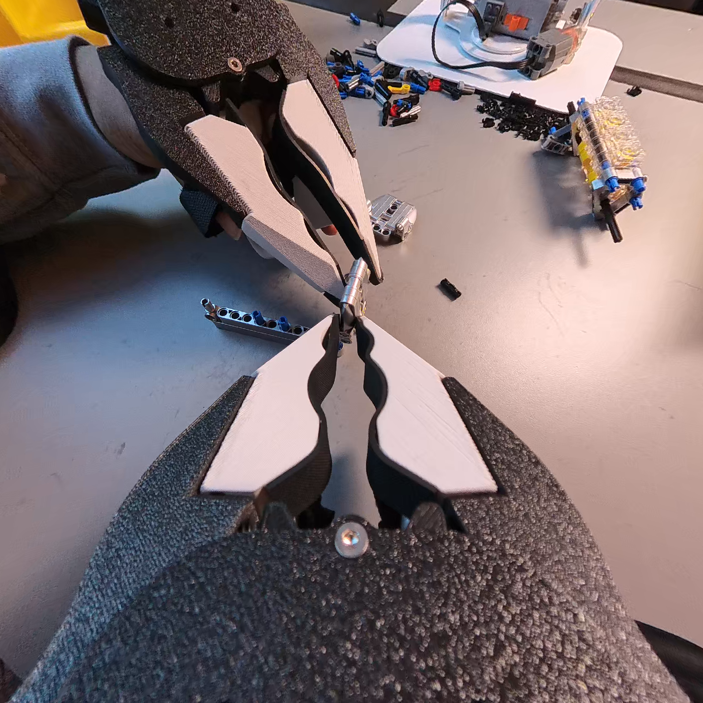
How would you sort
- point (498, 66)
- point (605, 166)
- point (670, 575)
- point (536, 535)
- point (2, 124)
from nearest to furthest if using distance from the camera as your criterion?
1. point (536, 535)
2. point (670, 575)
3. point (2, 124)
4. point (605, 166)
5. point (498, 66)

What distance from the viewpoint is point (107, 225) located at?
22.9 cm

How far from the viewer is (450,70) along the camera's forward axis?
296 mm

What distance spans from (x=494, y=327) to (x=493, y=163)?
158mm

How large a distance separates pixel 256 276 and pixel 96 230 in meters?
0.137

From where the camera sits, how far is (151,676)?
3.8 cm

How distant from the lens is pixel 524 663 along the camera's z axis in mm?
39

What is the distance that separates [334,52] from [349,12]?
0.107 metres

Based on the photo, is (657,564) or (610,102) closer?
(657,564)

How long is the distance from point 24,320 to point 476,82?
16.79 inches

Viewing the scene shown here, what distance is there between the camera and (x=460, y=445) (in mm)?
74

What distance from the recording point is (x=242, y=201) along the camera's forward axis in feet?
0.430

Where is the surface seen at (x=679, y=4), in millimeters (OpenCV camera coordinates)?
(1917, -2033, 1727)

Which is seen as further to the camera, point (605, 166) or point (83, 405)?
point (605, 166)

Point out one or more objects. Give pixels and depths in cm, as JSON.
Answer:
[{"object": "grey desk", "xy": [532, 380], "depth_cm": 17.6}]

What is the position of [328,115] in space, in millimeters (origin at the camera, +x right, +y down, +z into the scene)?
(-11, -119, 149)

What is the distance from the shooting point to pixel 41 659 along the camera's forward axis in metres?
0.130

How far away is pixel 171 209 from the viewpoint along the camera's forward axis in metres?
0.234
